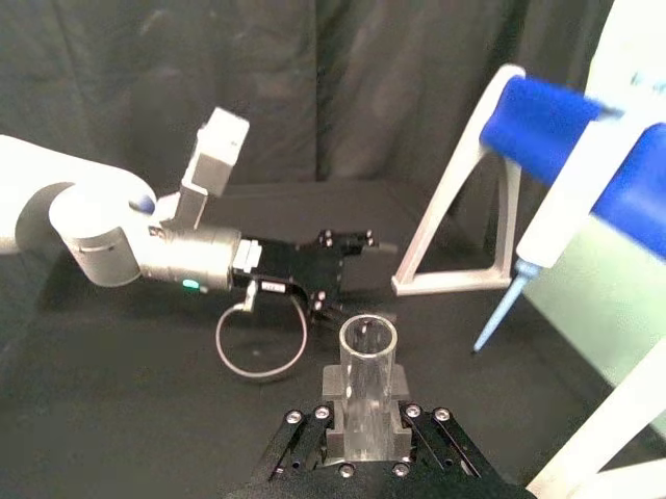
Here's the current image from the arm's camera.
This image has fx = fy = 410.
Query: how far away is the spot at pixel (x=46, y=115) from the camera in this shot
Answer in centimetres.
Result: Maybe 65.5 centimetres.
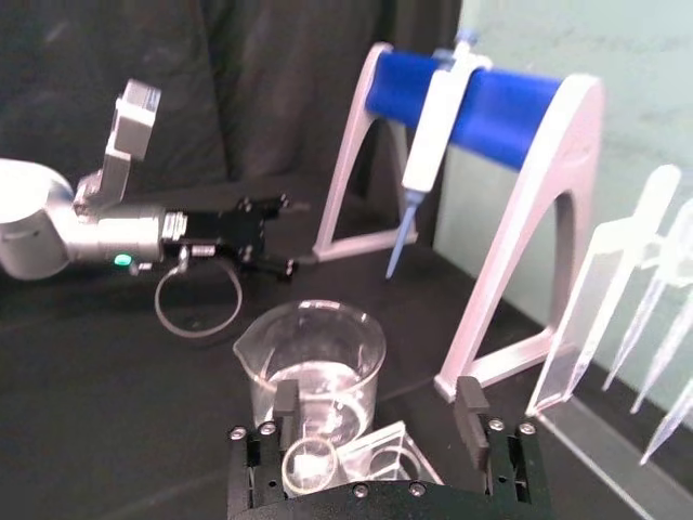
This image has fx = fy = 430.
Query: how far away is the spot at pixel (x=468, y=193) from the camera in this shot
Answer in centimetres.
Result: Maybe 96.9 centimetres.
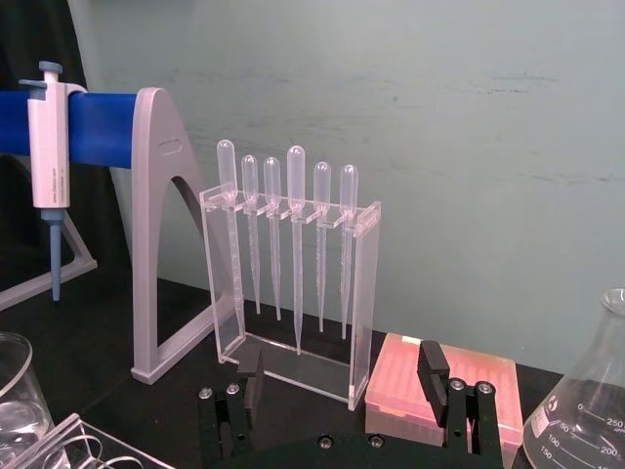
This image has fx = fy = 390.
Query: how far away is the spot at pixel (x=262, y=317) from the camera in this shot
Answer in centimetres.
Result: Maybe 49.5 centimetres.
